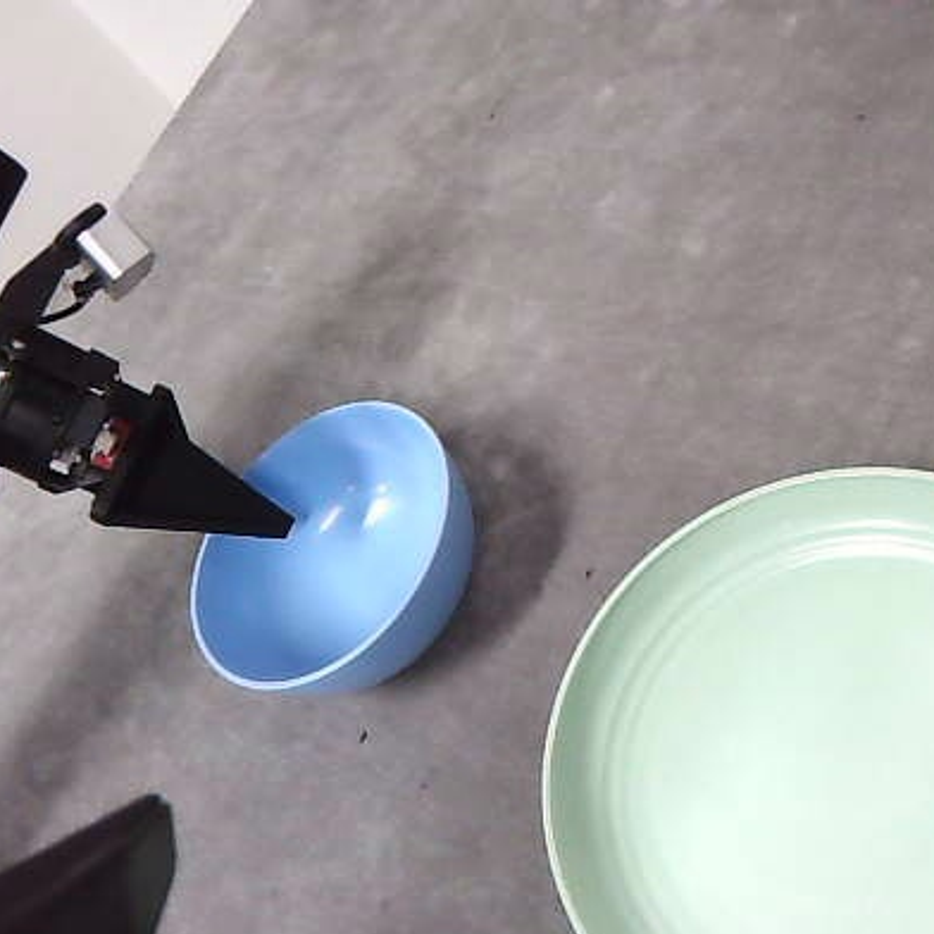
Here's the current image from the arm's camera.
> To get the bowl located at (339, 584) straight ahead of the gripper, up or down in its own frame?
Down.
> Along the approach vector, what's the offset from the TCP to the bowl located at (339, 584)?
36.2 cm.
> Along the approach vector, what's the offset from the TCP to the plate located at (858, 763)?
20.1 cm.
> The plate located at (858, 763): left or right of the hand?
Right.
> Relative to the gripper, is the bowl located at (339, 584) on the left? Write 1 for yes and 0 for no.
1
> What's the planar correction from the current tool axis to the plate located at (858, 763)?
Right: 9.5 cm, down: 11.5 cm.
